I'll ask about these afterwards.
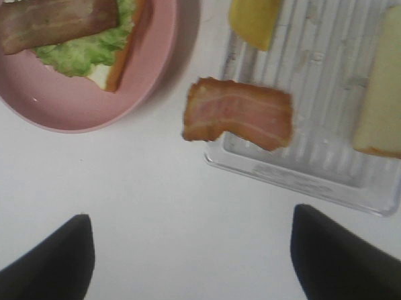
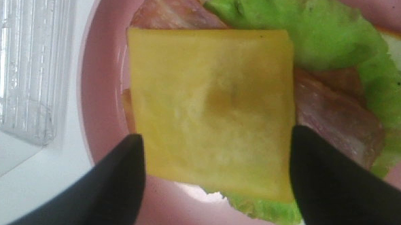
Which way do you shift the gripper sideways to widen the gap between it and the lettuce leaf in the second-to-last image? Right.
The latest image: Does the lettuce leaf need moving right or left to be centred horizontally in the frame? Left.
